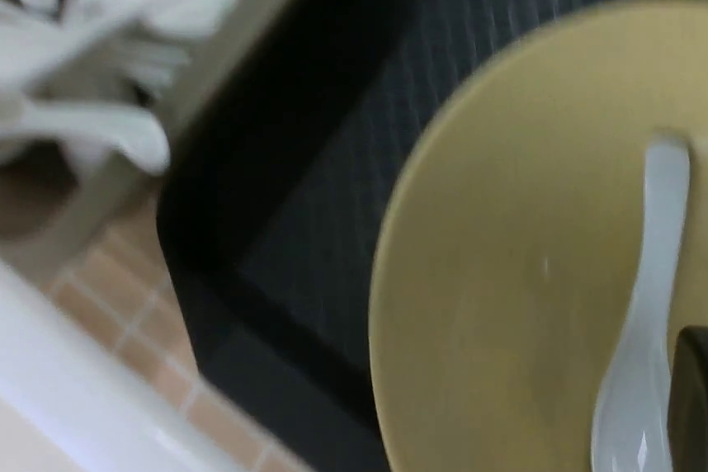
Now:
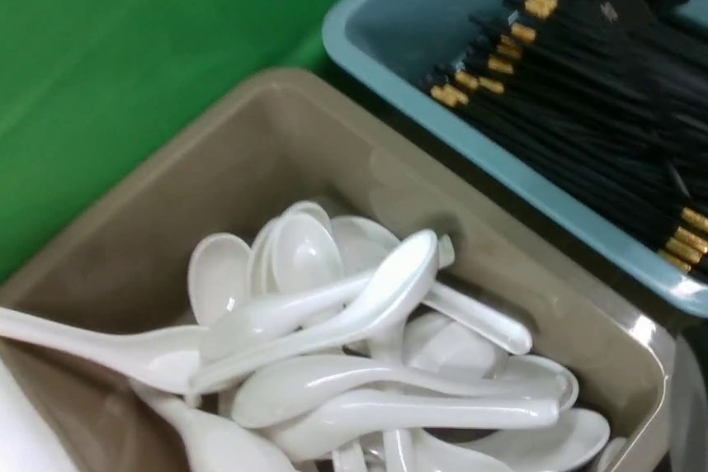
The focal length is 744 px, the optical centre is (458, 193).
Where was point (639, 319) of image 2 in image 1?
out of view
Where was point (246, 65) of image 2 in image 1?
out of view
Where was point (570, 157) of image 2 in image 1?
out of view
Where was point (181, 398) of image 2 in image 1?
out of view
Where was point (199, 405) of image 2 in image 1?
out of view
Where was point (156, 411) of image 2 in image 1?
out of view
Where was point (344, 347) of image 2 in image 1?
out of view
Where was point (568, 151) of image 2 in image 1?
out of view
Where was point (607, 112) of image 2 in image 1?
out of view
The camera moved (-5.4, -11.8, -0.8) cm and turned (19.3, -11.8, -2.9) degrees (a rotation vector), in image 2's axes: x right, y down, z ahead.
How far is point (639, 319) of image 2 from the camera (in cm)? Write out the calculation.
In image 1: out of view, so can't triangulate
Depth by eye ≈ 33.8 cm
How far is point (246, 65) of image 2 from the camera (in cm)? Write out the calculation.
In image 1: out of view, so can't triangulate
Depth by eye ≈ 44.4 cm
